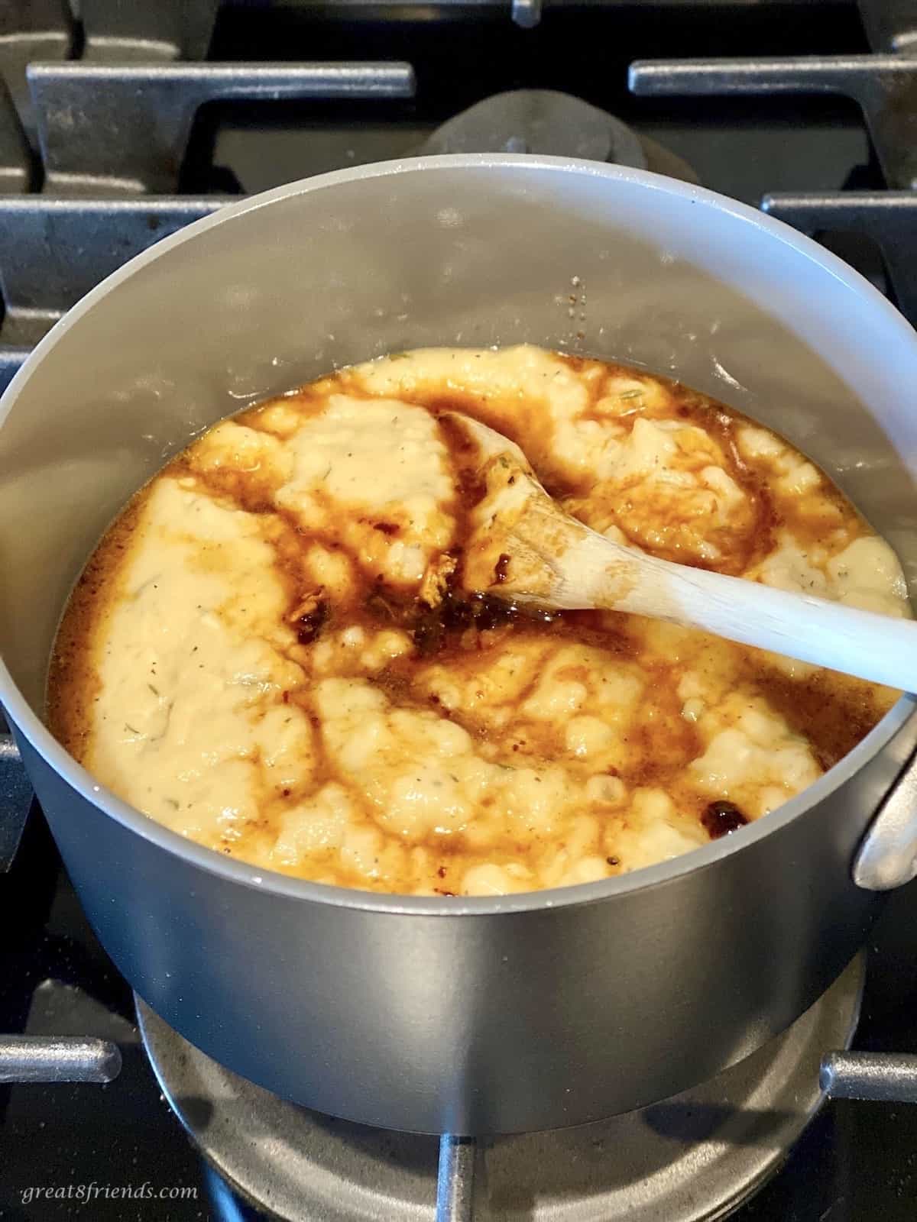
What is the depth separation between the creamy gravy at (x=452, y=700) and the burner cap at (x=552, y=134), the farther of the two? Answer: My estimate is 0.092 metres.
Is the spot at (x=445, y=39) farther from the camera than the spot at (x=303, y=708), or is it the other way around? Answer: That's the spot at (x=445, y=39).
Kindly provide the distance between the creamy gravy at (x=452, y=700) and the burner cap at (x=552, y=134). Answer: About 0.181 metres apart.
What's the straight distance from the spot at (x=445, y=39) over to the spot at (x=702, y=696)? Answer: Straight line: 0.250 metres.
